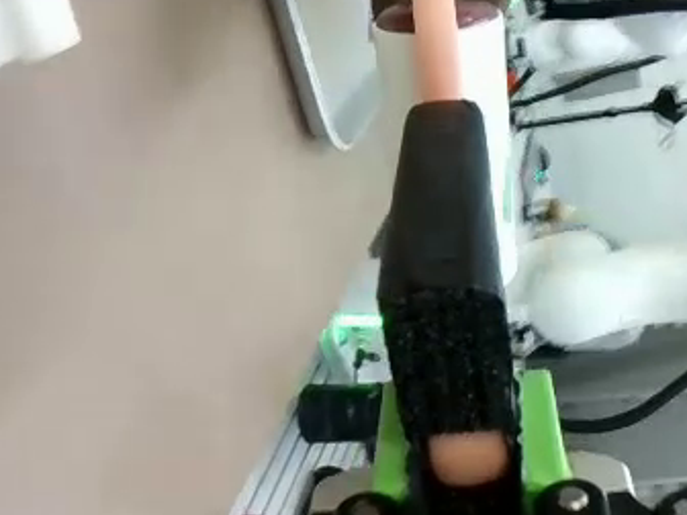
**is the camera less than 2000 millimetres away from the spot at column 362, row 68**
yep

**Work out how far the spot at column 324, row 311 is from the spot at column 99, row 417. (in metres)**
About 0.333 metres.

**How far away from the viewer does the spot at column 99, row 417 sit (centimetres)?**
41.3 centimetres.

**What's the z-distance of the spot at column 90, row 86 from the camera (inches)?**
That's 16.8 inches.

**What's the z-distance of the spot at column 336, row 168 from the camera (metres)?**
Its depth is about 0.773 metres.

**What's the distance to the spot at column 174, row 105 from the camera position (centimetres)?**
Maybe 51.1 centimetres.

